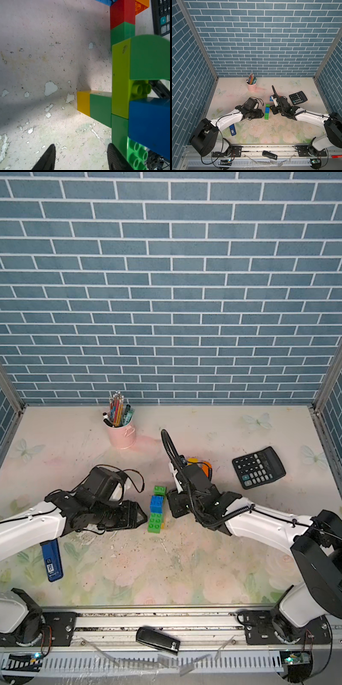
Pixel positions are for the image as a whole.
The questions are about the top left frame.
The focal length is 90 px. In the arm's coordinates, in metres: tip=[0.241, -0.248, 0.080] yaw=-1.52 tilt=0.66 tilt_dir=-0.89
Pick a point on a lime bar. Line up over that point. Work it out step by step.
Lime bar: pixel (120, 82)
Where the gripper would land: (59, 121)
Offset right in the picture: about 0.032 m
Offset up in the picture: about 0.058 m
Picture right, in the arm's axes = (cos(yaw), sin(yaw)) = (cos(-1.52), sin(-1.52)) = (0.051, -0.999)
Picture up, in the arm's axes = (-sin(yaw), cos(yaw)) = (0.999, 0.051)
Move = offset right * picture right + offset up * picture up = 0.032 * (0.051, -0.999) + 0.058 * (0.999, 0.051) = (0.060, -0.029) m
Goal = tip + move = (0.241, -0.248) + (0.060, -0.029) = (0.301, -0.277) m
Distance to move = sqrt(0.060^2 + (-0.029)^2) = 0.067 m
Lined up to begin with (within 0.02 m)? 0.067 >= 0.02, so no
